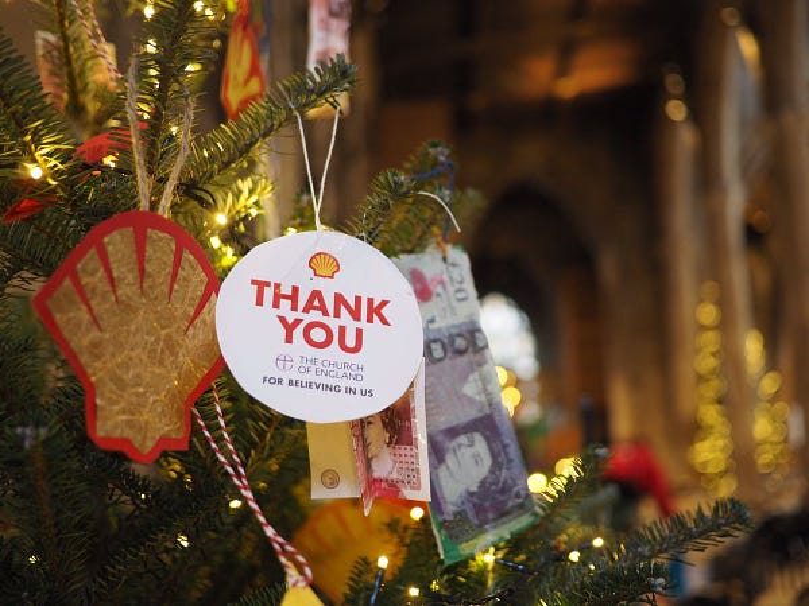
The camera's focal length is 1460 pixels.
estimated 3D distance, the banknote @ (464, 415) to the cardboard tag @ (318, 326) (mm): 127
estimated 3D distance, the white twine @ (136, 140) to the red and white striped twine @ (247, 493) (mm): 147
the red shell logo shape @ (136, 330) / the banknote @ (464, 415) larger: banknote
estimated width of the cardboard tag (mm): 87
